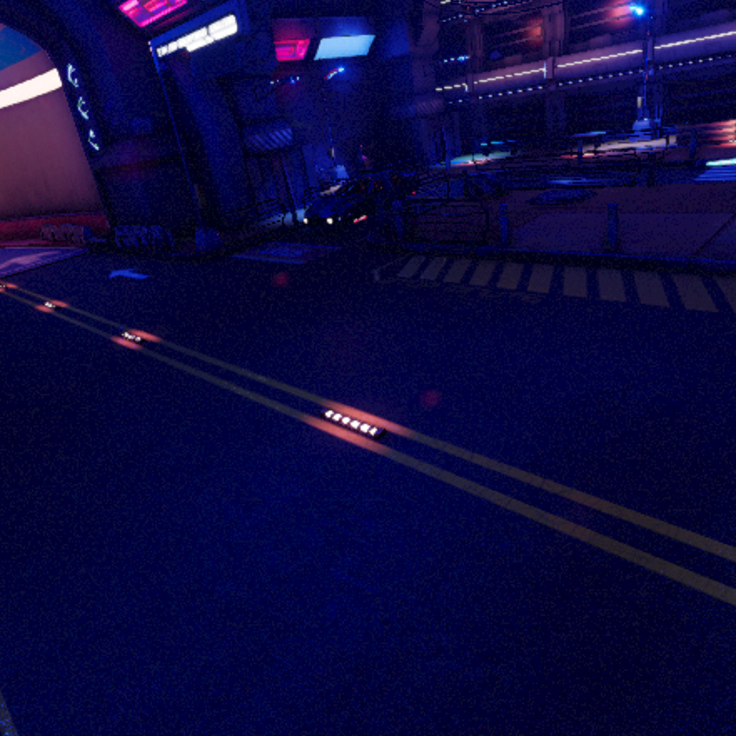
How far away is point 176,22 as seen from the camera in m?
21.8

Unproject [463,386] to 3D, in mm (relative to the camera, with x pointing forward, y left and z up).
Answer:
(8340, -1446, -250)

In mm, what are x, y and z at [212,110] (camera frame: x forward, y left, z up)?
(21623, 6605, 10938)

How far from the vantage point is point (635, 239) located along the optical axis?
42.3ft

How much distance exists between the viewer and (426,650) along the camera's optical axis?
4622mm

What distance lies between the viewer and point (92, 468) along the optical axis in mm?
7838

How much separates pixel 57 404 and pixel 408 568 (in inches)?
312

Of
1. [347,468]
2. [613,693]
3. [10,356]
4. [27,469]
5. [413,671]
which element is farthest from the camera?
[10,356]

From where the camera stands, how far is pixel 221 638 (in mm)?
4990

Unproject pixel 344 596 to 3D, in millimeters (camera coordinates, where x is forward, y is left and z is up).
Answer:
(5205, 235, -2134)

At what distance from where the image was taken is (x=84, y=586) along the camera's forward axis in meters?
5.78

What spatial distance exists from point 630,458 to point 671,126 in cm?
2785

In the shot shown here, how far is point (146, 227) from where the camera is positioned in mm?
22360

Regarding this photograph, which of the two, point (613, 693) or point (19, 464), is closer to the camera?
point (613, 693)

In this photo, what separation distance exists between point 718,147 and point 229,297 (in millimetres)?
21018

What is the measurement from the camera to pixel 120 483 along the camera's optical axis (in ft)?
24.3

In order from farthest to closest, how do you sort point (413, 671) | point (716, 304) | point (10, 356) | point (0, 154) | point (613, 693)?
1. point (0, 154)
2. point (10, 356)
3. point (716, 304)
4. point (413, 671)
5. point (613, 693)

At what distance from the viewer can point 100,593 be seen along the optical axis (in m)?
5.67

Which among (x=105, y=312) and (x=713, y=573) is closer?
(x=713, y=573)

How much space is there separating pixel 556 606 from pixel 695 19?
3033 centimetres

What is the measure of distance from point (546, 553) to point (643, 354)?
442 centimetres

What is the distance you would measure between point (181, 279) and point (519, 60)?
981 inches

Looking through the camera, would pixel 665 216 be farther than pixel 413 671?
Yes
